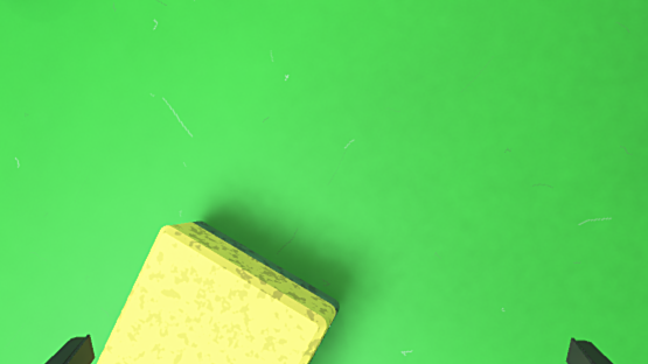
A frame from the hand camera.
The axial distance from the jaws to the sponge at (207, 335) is 1.4 inches.
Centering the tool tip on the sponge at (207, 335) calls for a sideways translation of 1.4 inches to the left.
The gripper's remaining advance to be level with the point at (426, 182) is 2.4 inches.
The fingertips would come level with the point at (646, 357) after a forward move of 1.3 inches.
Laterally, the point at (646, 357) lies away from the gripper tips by 3.6 inches to the right.
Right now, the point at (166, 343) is 2.7 inches from the gripper tips.
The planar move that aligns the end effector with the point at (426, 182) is 1.2 inches to the right and 0.6 inches up.
